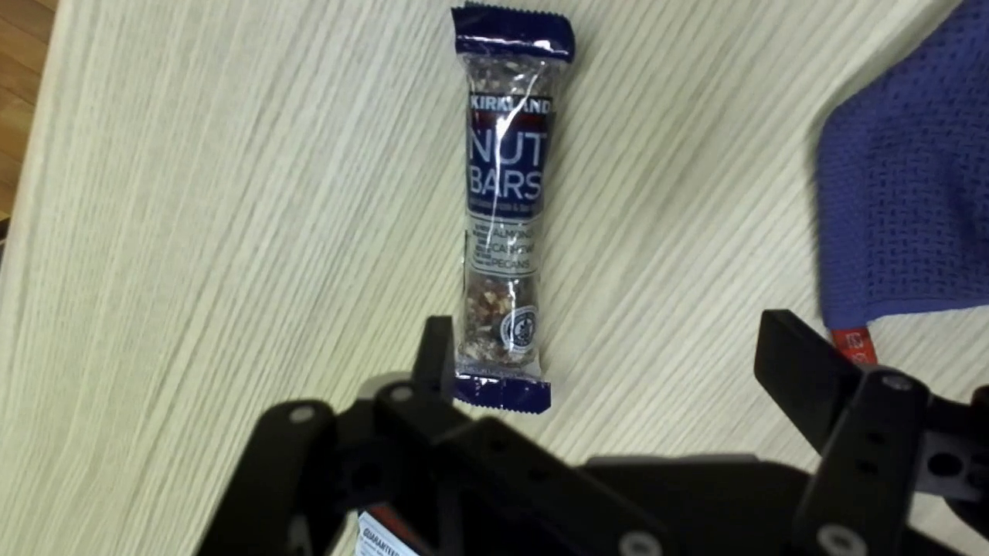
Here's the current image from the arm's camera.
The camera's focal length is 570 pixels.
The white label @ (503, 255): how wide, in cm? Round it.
3 cm
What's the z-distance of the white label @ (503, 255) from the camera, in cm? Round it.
22 cm
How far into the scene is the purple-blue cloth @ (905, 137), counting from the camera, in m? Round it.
0.21 m
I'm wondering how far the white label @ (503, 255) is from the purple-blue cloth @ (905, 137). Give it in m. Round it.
0.15 m
